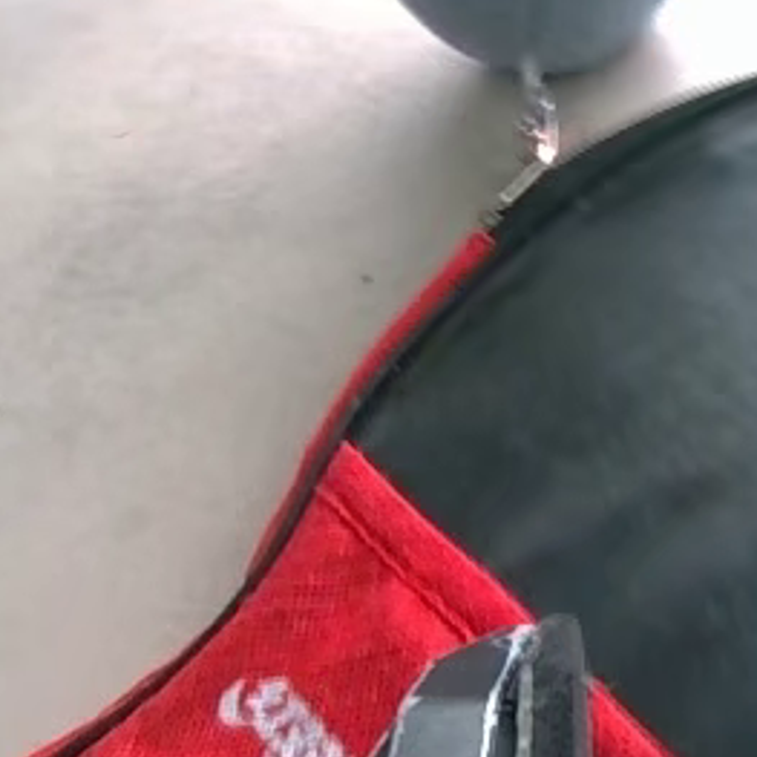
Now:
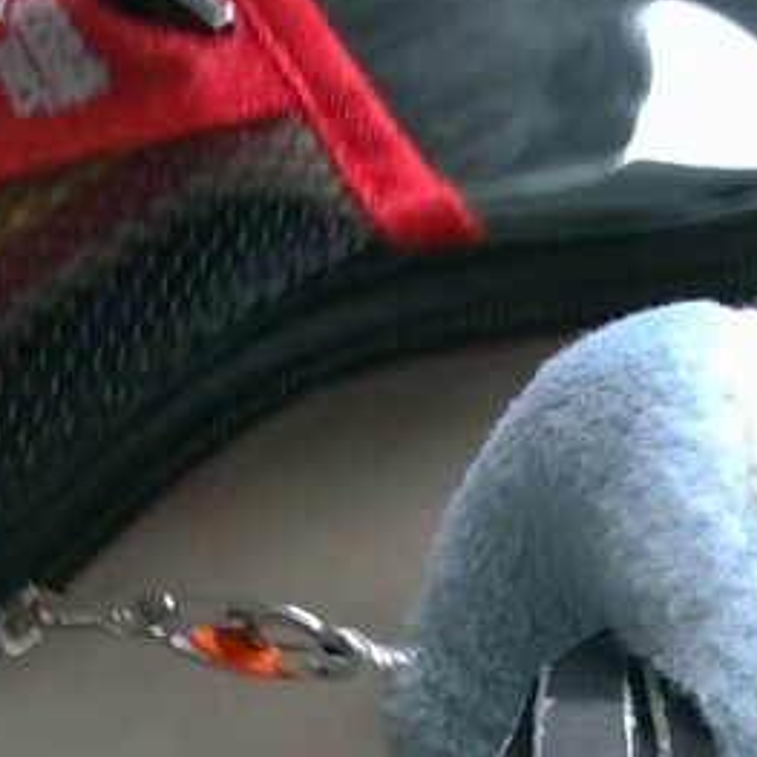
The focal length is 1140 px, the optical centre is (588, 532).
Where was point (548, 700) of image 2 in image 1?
on the gripper
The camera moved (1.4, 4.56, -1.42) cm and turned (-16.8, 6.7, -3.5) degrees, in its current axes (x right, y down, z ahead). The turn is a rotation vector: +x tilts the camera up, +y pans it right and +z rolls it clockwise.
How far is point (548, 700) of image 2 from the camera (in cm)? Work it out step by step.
Same point in image 1: it moves with the camera, so can't triangulate
Depth ≈ 7.5 cm
